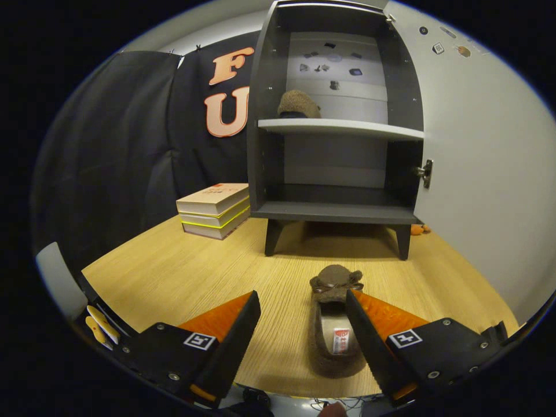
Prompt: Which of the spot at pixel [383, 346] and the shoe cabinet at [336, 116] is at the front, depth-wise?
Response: The spot at pixel [383, 346].

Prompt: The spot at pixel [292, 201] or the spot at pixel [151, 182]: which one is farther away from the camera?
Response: The spot at pixel [151, 182].

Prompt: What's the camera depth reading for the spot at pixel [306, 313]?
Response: 25.2 centimetres.

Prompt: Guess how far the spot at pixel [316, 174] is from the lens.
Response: 57.5 centimetres.

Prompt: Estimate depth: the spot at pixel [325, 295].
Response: 20.4 centimetres.

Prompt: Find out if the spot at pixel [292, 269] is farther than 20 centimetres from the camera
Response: Yes.

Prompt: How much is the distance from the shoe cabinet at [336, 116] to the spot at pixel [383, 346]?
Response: 62.6 centimetres.

